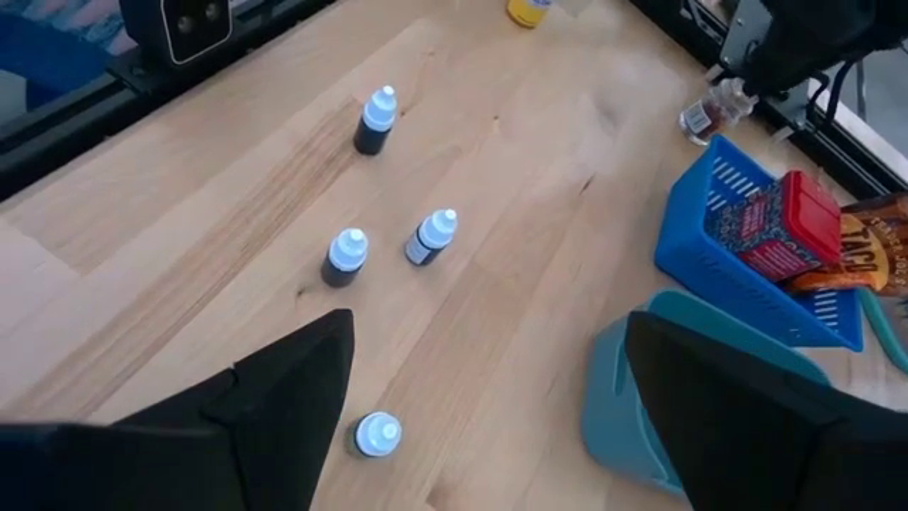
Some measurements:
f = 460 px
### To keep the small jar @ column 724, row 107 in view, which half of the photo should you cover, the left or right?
left

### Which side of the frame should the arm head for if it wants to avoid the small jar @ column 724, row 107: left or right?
left

